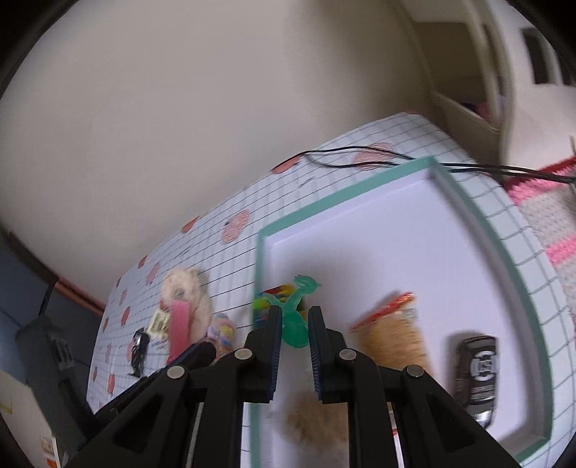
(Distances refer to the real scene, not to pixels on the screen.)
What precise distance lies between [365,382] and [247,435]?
18.9 centimetres

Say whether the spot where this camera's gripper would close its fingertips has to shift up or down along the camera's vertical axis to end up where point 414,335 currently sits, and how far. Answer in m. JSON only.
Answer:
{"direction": "down", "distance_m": 0.019}

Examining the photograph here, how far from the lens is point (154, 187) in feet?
1.615

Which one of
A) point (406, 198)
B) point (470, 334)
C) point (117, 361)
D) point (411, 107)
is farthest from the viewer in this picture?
point (117, 361)

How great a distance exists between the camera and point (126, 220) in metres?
0.577

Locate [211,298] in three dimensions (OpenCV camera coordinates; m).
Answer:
(-0.121, 0.067, 0.313)

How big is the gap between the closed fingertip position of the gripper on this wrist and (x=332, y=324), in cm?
7.6

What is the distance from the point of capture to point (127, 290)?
1.979 ft

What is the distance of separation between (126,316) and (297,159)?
63.3cm

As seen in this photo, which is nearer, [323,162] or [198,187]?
[323,162]

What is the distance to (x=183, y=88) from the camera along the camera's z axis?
312 millimetres

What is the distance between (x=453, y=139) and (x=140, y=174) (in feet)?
2.525

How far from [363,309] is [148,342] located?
0.412 meters

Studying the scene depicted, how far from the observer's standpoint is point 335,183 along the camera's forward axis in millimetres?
303

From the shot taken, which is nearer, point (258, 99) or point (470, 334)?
point (470, 334)

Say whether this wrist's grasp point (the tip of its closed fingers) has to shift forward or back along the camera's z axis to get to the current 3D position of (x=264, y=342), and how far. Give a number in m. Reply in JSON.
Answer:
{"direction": "back", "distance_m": 0.040}

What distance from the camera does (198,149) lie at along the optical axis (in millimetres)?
427

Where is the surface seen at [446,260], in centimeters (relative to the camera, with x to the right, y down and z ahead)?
(13.6, 0.6, 16.1)

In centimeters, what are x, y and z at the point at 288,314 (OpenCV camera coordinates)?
(-0.2, 3.7, 13.3)

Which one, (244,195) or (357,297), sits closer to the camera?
(357,297)

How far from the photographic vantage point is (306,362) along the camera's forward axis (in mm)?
183

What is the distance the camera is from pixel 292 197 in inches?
13.37

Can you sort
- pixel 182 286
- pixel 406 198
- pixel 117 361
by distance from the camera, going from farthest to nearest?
1. pixel 117 361
2. pixel 182 286
3. pixel 406 198

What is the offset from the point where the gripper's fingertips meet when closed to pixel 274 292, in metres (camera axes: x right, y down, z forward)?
(-0.017, -0.001, 0.074)

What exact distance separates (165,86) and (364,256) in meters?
0.489

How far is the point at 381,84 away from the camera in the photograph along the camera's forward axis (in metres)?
0.314

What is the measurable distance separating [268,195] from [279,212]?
67mm
